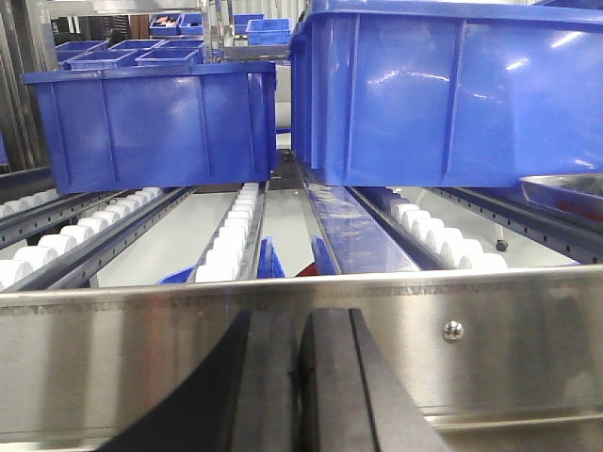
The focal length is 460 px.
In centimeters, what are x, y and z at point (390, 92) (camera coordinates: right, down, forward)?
(9.8, -11.2, 46.0)

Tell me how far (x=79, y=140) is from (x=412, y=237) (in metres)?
0.508

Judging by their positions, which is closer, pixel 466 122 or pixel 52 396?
pixel 52 396

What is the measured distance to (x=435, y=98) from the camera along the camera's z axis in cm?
46.8

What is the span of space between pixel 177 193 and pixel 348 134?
318 mm

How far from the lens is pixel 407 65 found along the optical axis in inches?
17.80

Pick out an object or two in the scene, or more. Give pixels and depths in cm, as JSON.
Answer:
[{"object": "silver tray", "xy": [564, 187], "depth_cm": 44.0}]

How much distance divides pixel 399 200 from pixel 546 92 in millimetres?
180

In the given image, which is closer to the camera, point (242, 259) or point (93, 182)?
point (242, 259)

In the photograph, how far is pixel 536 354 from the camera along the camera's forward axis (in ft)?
0.709

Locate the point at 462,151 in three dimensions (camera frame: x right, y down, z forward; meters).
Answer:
(0.177, -0.057, 0.485)

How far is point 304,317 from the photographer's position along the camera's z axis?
8.19 inches

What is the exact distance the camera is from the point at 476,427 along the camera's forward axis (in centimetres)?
22.1

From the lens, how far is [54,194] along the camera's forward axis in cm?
68.5

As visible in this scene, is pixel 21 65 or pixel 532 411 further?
pixel 21 65

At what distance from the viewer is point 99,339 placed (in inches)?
8.15

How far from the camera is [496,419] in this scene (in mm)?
220
